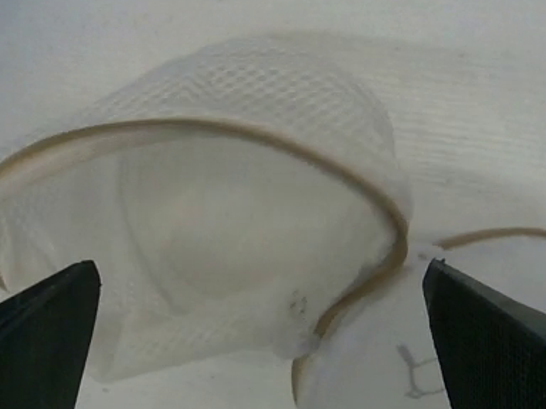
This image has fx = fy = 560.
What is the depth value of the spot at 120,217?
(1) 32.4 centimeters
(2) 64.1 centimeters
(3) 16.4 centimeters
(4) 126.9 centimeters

1

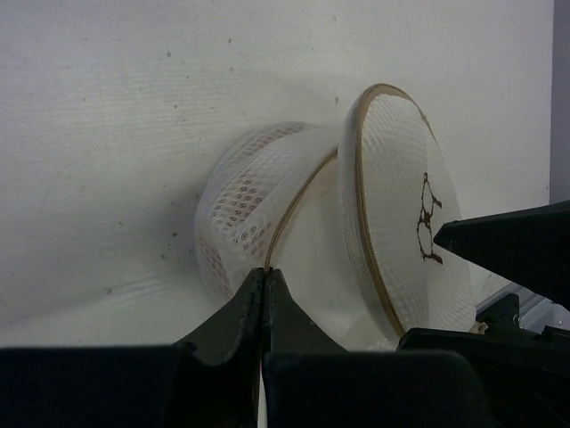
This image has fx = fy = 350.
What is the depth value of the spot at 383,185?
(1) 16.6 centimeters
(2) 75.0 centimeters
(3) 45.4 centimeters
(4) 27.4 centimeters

1

